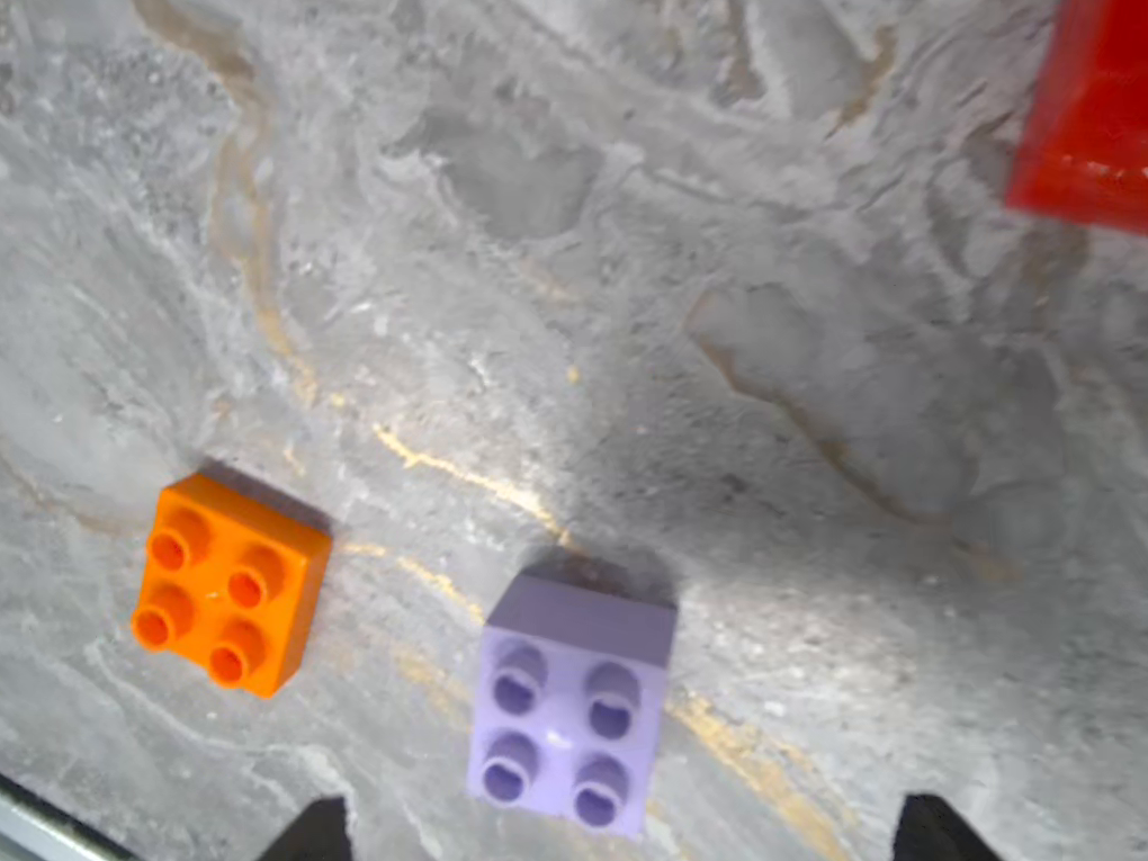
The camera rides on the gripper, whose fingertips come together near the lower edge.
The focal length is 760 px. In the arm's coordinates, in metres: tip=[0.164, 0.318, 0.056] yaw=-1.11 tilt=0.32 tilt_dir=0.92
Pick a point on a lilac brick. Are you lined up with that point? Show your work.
Lilac brick: at (577, 649)
Spot straight below the gripper: (664, 704)
Gap right in the image ≈ -0.015 m
Gap up in the image ≈ 0.008 m
Image right, in the arm's axes = (cos(yaw), sin(yaw)) = (cos(-1.11), sin(-1.11)) = (0.445, -0.896)
Image up, in the arm's axes = (-sin(yaw), cos(yaw)) = (0.896, 0.445)
Move = gap right × image right + gap up × image up = -0.015 × (0.445, -0.896) + 0.008 × (0.896, 0.445) = (0.000, 0.017) m
Goal = tip + move = (0.164, 0.318) + (0.000, 0.017) = (0.164, 0.335) m
Distance to move = √(0.000² + 0.017²) = 0.017 m
Lined up (within 0.02 m)? 0.017 < 0.02, so yes
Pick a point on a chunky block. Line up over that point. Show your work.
Chunky block: at (232, 580)
Spot straight below the gripper: (664, 704)
Gap right in the image ≈ -0.082 m
Gap up in the image ≈ 0.013 m
Image right, in the arm's axes = (cos(yaw), sin(yaw)) = (cos(-1.11), sin(-1.11)) = (0.445, -0.896)
Image up, in the arm's axes = (-sin(yaw), cos(yaw)) = (0.896, 0.445)
Move = gap right × image right + gap up × image up = -0.082 × (0.445, -0.896) + 0.013 × (0.896, 0.445) = (-0.025, 0.079) m
Goal = tip + move = (0.164, 0.318) + (-0.025, 0.079) = (0.139, 0.397) m
Distance to move = √((-0.025)² + 0.079²) = 0.083 m
Lined up to begin with (within 0.02 m)? 0.083 ≥ 0.02, so no
